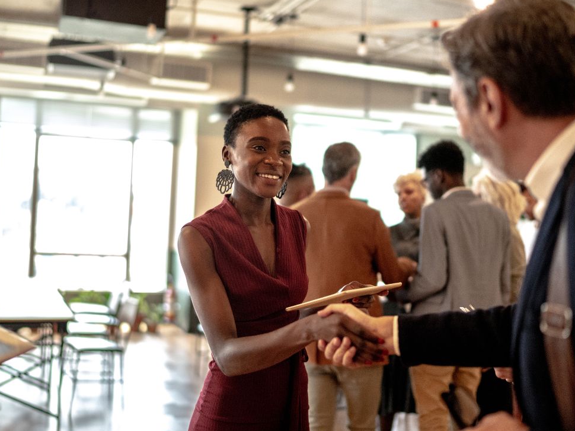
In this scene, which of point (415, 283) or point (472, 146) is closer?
point (472, 146)

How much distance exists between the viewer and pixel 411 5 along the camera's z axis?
329 inches

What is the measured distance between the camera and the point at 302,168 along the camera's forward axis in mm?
4593

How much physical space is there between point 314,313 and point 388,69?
9.66 m

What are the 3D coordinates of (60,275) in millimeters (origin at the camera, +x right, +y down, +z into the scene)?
(-3615, 954, 11263)

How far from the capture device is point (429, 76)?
11.3 meters

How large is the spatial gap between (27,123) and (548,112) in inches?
434

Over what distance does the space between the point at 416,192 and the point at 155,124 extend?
7656 mm

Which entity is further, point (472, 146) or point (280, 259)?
point (280, 259)

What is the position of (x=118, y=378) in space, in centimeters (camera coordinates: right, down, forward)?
(-177, 171, 742)

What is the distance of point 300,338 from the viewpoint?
5.65 ft

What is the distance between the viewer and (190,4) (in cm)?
854

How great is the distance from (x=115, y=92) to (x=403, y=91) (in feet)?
15.8

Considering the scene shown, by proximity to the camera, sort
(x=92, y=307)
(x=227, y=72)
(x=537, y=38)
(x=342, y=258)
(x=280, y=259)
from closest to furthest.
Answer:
1. (x=537, y=38)
2. (x=280, y=259)
3. (x=342, y=258)
4. (x=92, y=307)
5. (x=227, y=72)

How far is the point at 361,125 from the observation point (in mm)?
12438

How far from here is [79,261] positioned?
37.3 ft

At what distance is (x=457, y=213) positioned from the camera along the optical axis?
3575mm

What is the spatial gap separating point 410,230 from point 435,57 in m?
6.75

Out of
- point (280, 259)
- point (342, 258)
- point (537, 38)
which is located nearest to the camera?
point (537, 38)

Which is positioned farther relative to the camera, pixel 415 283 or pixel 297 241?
pixel 415 283

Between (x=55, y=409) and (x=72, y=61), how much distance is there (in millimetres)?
4336

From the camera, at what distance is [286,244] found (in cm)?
211

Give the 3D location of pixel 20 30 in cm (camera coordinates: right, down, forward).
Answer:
(-352, -244, 929)
